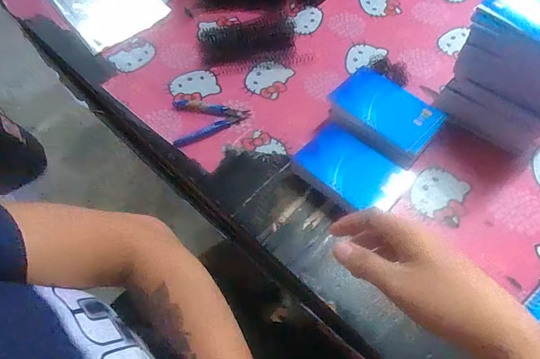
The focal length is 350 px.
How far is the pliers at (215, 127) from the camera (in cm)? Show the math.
Edges: (176, 110), (248, 110)
Actual size across the line of sight: about 11.1 cm
Size in the image = 248 - 176 = 72 px
Depth = focal length * actual size / size in the image = 350 * 11.1 / 72 = 54.0 cm
